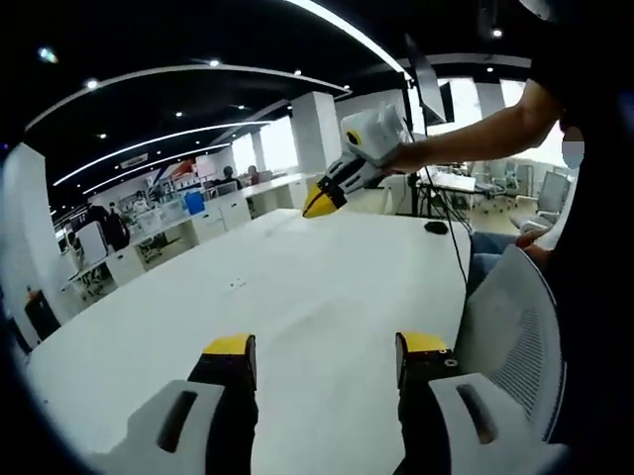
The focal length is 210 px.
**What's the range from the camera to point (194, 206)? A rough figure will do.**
about 2.13 m

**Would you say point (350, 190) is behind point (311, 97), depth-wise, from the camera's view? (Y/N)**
N

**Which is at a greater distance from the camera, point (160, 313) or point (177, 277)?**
point (177, 277)

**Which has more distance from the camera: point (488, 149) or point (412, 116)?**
point (412, 116)

